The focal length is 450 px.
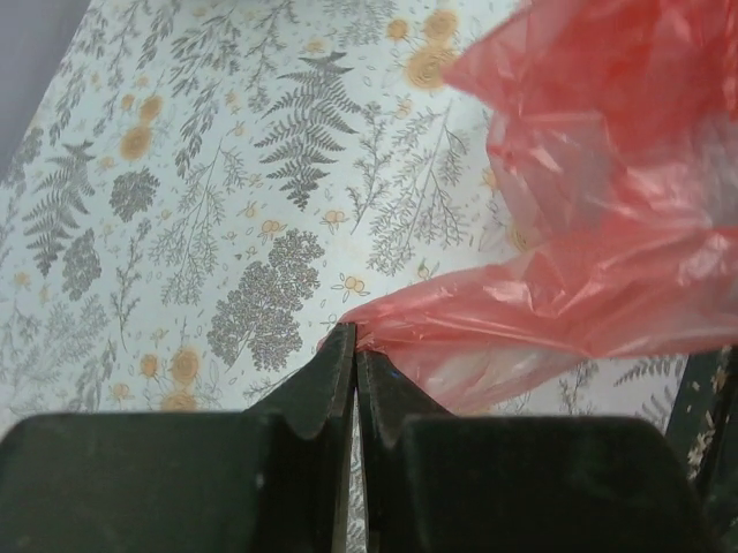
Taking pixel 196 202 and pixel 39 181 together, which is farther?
pixel 39 181

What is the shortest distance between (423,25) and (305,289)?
254 mm

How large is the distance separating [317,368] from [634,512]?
79mm

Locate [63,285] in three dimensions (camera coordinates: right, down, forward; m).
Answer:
(-0.305, 0.005, 0.461)

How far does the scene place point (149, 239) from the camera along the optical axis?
438mm

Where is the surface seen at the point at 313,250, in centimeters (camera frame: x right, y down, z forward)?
(-3.9, -2.5, 37.9)

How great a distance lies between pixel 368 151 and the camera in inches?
15.10

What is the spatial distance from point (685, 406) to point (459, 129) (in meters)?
0.25

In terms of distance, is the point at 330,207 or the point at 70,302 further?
the point at 70,302

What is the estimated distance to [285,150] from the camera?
411 mm

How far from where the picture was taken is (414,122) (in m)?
0.38

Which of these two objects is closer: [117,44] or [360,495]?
[360,495]

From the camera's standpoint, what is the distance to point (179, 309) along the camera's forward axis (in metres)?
0.41

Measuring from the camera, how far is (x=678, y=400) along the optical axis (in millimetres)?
278

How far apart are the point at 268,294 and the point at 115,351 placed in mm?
165

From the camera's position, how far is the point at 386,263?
35.5cm

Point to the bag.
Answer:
[600, 230]

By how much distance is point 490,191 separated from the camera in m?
0.34
